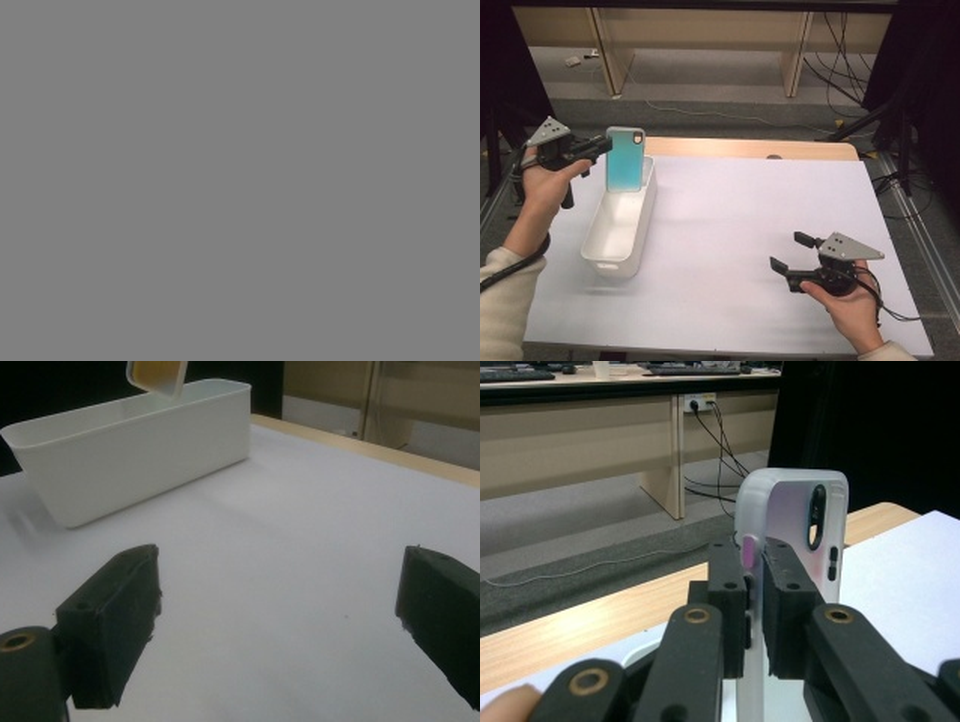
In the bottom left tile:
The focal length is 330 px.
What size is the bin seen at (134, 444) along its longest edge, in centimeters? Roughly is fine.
25 centimeters

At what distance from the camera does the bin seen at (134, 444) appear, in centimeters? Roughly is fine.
33 centimeters

